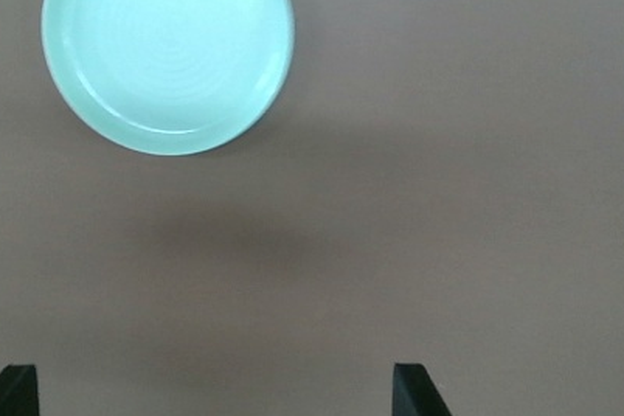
In the left-right direction, how far is the green plate located at (168,24) from the fingers, in millimeters? -> 56 mm left
As the gripper's camera sees it, which way, up or down, to aim at the green plate located at (168,24)? -> up
Would the green plate located at (168,24) remain out ahead of the end effector after it moves 390 mm forward? Return a boolean. -> false
